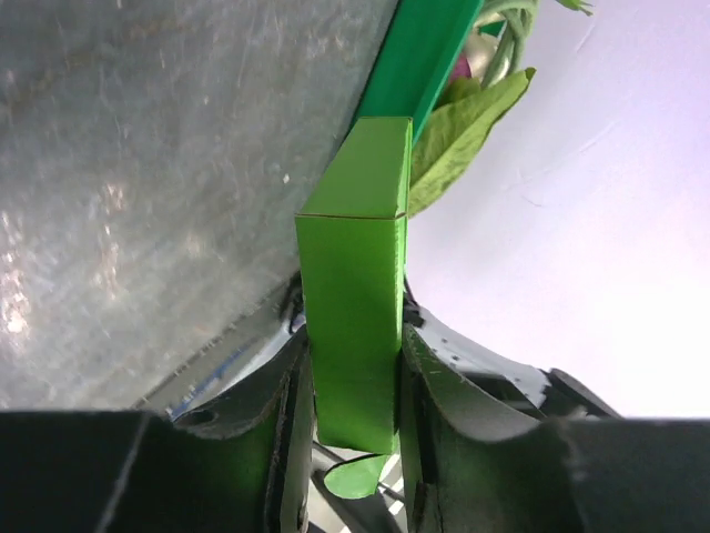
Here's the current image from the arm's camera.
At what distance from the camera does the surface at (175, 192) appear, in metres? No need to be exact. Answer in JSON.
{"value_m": 0.21}

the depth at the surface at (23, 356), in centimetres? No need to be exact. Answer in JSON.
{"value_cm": 18}

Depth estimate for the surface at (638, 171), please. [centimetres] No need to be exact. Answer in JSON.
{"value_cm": 69}

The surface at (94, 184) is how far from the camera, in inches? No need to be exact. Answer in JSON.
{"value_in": 6}

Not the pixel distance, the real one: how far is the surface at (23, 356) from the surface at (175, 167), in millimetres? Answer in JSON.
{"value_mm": 100}

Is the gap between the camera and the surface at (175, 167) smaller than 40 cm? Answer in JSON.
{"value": true}

